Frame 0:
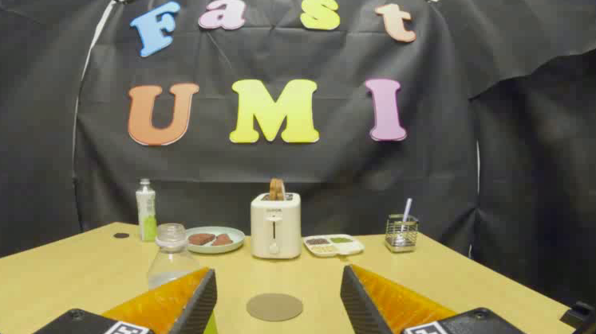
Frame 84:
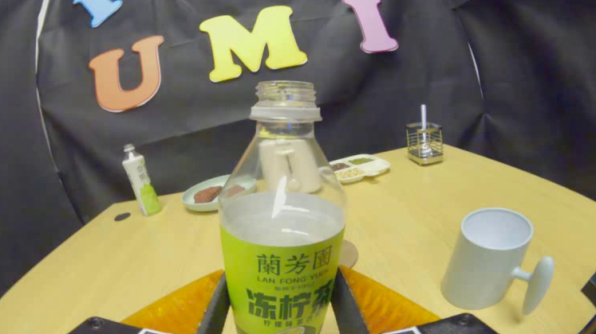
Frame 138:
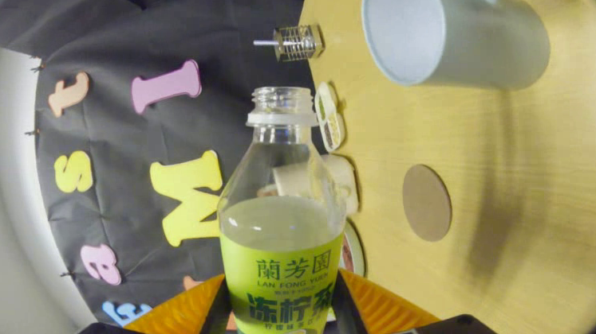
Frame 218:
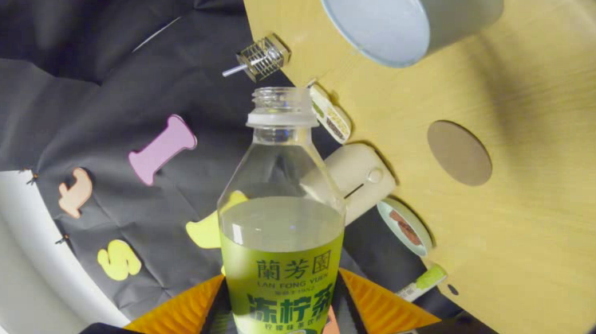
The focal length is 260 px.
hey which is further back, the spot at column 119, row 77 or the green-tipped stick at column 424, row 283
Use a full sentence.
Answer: From the camera's viewpoint, the farther of the spot at column 119, row 77 and the green-tipped stick at column 424, row 283 is the spot at column 119, row 77.
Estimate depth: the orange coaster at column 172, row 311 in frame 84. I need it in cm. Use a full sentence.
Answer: The estimated depth of the orange coaster at column 172, row 311 in frame 84 from the camera is 8.7 centimetres.
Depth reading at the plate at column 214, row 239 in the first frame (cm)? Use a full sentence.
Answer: Relative to the camera, the plate at column 214, row 239 in the first frame sits at a depth of 72.4 centimetres.
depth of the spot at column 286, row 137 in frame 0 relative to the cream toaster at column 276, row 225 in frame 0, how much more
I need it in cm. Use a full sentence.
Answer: Taking the cream toaster at column 276, row 225 in frame 0 as the reference, the spot at column 286, row 137 in frame 0 is farther away by 35.8 centimetres.
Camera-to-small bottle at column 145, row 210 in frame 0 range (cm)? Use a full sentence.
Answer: In camera coordinates, the small bottle at column 145, row 210 in frame 0 has a depth of 64.0 centimetres.
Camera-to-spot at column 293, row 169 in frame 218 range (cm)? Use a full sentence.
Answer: The camera is separated from the spot at column 293, row 169 in frame 218 by 10.7 centimetres.
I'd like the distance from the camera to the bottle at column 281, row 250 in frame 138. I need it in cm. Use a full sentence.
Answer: Measured from the camera, the bottle at column 281, row 250 in frame 138 is 9.5 centimetres away.
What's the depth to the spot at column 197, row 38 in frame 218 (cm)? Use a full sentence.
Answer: The camera sees the spot at column 197, row 38 in frame 218 at a depth of 78.3 centimetres.
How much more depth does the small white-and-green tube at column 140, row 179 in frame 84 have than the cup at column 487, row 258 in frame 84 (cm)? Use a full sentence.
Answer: The offset in depth of the small white-and-green tube at column 140, row 179 in frame 84 relative to the cup at column 487, row 258 in frame 84 is 40.7 centimetres.
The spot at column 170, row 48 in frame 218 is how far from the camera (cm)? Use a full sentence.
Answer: Relative to the camera, the spot at column 170, row 48 in frame 218 sits at a depth of 79.0 centimetres.
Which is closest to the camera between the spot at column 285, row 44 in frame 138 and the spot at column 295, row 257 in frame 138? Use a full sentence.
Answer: Looking at the spot at column 285, row 44 in frame 138 and the spot at column 295, row 257 in frame 138, what sits nearer the lens is the spot at column 295, row 257 in frame 138.
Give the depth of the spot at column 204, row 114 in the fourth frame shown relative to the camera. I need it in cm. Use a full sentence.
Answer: The depth of the spot at column 204, row 114 in the fourth frame shown is 82.0 centimetres.
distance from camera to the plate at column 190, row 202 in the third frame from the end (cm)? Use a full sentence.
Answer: The range from the camera to the plate at column 190, row 202 in the third frame from the end is 61.1 centimetres.
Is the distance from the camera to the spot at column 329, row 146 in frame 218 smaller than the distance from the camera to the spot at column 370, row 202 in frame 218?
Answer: no
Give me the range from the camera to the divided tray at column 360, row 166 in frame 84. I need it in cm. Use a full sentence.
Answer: The divided tray at column 360, row 166 in frame 84 lies at roughly 65.5 centimetres from the camera.
